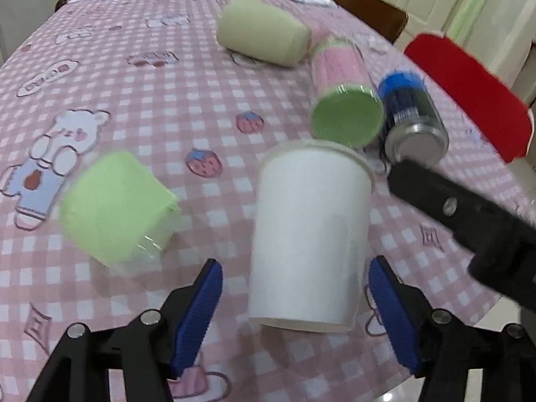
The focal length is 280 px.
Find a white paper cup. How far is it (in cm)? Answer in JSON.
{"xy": [315, 186], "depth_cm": 13.3}
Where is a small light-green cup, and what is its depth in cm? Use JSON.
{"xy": [119, 214], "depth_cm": 10.6}
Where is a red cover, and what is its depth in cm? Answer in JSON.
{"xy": [496, 110], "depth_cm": 52.5}
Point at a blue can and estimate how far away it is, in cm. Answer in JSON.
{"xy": [414, 132], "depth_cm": 22.3}
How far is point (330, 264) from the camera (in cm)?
12.1
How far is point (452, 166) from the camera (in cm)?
30.3
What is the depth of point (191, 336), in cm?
7.6
